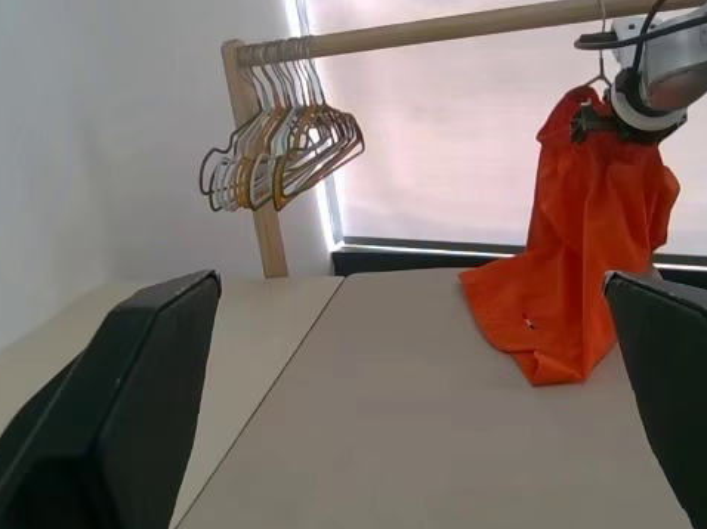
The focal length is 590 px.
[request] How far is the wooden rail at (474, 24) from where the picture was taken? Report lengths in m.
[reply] 0.697 m
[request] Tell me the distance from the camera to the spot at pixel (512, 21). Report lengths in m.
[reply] 0.673 m
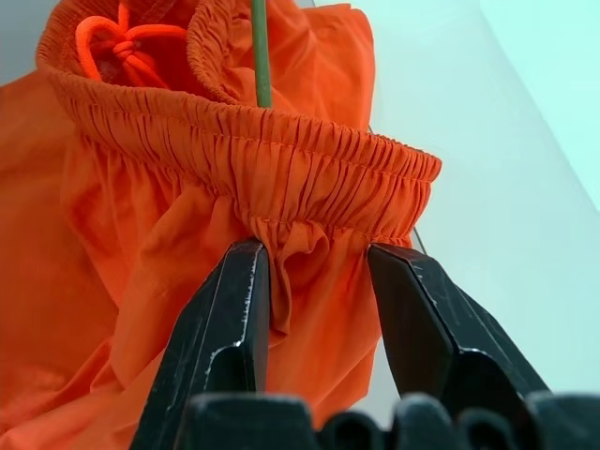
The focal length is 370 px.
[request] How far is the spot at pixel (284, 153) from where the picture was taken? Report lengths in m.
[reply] 0.087 m
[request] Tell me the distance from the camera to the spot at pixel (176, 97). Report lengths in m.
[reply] 0.090 m
